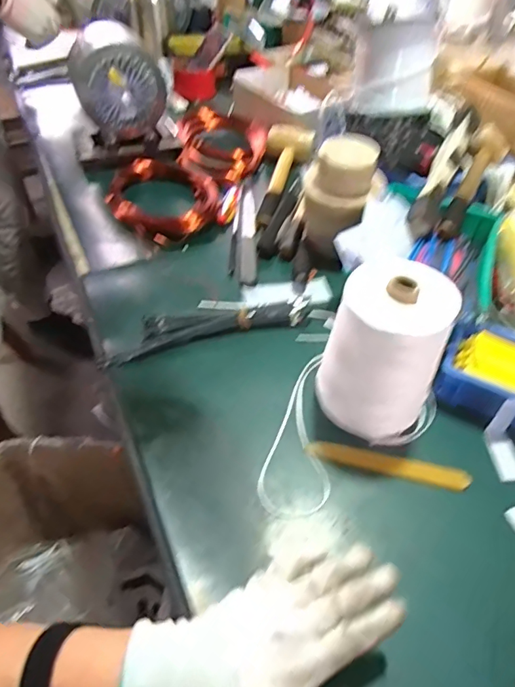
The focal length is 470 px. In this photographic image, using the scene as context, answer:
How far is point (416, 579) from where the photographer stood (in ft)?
1.393

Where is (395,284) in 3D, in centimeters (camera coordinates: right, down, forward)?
(12.8, -5.5, 44.0)

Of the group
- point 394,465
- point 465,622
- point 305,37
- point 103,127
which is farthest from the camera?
point 305,37

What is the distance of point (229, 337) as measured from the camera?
61.0 cm

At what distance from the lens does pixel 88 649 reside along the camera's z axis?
0.328m

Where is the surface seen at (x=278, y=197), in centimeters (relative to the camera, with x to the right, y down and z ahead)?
(3.8, -25.7, 83.7)

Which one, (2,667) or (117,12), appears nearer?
(2,667)

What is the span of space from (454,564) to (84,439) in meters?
0.648

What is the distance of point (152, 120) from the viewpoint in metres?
0.906

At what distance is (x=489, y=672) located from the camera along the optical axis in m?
0.377

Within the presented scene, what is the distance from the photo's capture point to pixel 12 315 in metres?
1.466

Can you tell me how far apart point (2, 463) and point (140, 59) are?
0.740m

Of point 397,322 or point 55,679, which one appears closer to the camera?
point 55,679

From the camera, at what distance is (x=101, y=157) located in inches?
35.74

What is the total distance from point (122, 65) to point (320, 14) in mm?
713

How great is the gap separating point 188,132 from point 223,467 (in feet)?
2.483

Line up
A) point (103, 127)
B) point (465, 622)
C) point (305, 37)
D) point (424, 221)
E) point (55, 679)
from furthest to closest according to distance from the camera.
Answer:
point (305, 37)
point (103, 127)
point (424, 221)
point (465, 622)
point (55, 679)

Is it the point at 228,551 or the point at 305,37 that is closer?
the point at 228,551

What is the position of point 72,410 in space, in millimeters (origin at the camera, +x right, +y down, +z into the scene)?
(-528, 191, 1353)

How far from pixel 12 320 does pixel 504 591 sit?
1466 millimetres

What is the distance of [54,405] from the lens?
4.444ft

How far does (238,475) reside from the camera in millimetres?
489

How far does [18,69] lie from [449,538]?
139.1cm
